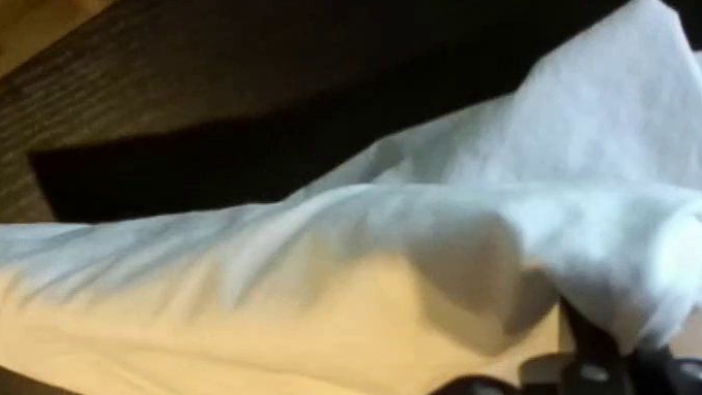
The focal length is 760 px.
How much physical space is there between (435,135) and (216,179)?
0.09 m

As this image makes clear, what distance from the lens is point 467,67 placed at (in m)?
0.30

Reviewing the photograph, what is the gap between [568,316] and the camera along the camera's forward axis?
148 mm

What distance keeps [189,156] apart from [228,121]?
0.02 meters

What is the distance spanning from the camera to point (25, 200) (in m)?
0.32

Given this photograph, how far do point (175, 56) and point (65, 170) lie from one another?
6.4 centimetres

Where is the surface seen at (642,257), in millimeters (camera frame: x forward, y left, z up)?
(134, -54, -11)

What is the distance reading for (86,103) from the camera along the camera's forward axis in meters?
0.31

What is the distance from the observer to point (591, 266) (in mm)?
137

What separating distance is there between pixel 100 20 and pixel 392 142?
11.7 cm

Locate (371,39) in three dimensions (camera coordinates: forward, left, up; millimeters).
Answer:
(300, -9, 61)

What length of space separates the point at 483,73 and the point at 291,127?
0.08 meters

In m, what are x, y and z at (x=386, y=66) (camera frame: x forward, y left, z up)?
(0.301, -0.014, 0.051)

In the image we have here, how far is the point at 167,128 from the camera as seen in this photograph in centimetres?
31.2

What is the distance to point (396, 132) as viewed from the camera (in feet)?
1.00

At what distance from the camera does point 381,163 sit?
0.950 ft

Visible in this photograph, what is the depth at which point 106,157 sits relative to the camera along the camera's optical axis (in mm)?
316
